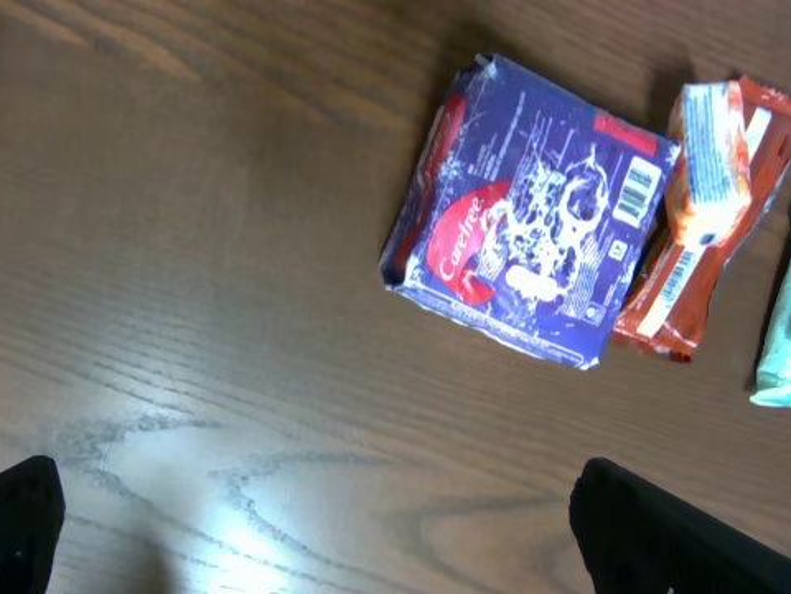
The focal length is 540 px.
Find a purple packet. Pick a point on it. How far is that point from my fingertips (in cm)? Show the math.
Where the fingertips would meet: pixel (311, 487), depth ≈ 9.5 cm
Purple packet: pixel (511, 254), depth ≈ 25.8 cm
Forward = object depth - fingertip depth = 25.8 - 9.5 = 16.3 cm
Right of the fingertips ≈ 9.5 cm
Down from the fingertips ≈ -5.4 cm
Distance = √(forward² + right² + down²) = √(16.3² + 9.5² + (-5.4)²) = 19.6 cm
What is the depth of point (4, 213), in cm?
28.5
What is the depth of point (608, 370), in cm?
33.7
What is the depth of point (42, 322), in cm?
29.4
